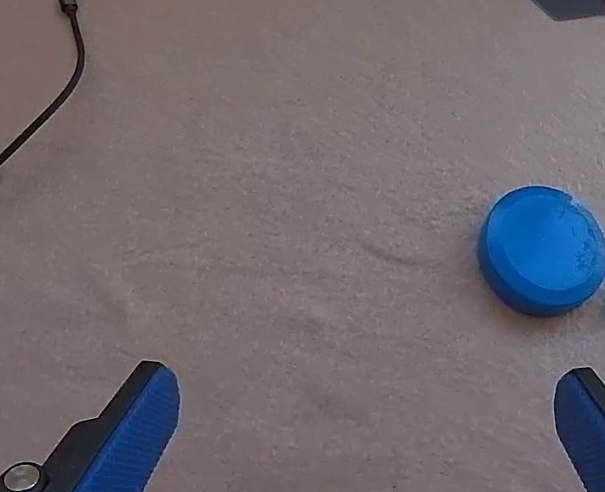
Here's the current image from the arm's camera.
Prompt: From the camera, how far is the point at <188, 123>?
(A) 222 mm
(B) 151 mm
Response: A

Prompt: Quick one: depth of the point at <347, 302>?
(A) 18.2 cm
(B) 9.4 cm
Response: A

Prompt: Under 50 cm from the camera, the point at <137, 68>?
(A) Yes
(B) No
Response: A

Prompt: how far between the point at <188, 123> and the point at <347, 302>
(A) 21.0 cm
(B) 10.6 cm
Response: B

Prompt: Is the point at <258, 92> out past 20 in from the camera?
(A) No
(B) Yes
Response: A

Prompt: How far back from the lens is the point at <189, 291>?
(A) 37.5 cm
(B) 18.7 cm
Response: B

